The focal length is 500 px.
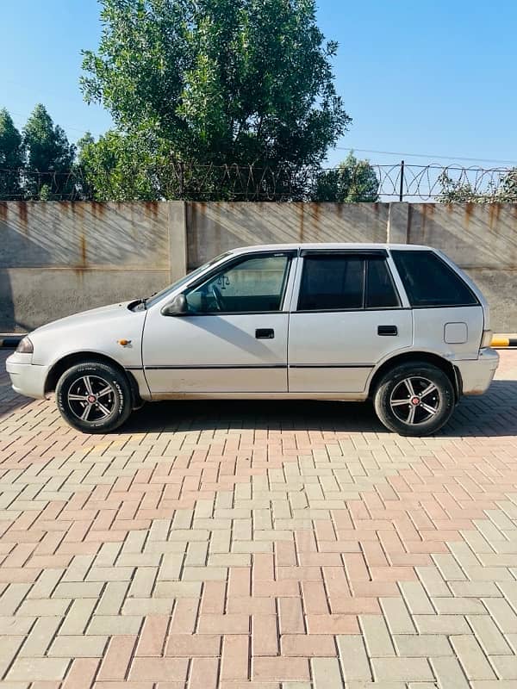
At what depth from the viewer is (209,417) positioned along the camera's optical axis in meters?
5.35

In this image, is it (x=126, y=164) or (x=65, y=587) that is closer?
(x=65, y=587)

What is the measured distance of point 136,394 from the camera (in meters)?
4.85

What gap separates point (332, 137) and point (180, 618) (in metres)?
15.6

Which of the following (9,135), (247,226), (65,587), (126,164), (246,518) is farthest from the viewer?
(9,135)

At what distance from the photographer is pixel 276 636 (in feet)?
7.51

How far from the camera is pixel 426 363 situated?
186 inches

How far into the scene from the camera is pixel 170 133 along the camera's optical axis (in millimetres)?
13586

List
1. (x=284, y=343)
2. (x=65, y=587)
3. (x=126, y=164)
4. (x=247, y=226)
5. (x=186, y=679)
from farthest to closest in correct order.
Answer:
(x=126, y=164) > (x=247, y=226) > (x=284, y=343) > (x=65, y=587) > (x=186, y=679)

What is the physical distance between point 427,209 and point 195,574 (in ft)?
29.7

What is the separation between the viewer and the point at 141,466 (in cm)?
411

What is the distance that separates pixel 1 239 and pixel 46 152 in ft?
72.3

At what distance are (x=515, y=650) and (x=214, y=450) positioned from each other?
8.95ft

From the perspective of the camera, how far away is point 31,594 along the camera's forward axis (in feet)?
8.46

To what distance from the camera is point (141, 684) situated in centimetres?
204

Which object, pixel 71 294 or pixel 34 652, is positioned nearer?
pixel 34 652

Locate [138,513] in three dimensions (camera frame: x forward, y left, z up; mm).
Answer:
(3377, 808, -1138)

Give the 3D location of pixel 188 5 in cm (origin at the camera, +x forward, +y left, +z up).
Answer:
(1327, 185, 895)

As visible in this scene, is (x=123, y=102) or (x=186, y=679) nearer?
(x=186, y=679)

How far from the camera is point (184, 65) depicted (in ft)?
44.0

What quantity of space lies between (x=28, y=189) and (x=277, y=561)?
10415mm

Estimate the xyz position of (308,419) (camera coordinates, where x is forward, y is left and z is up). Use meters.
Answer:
(5.29, -0.53, -0.79)

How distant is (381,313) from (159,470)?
244 cm
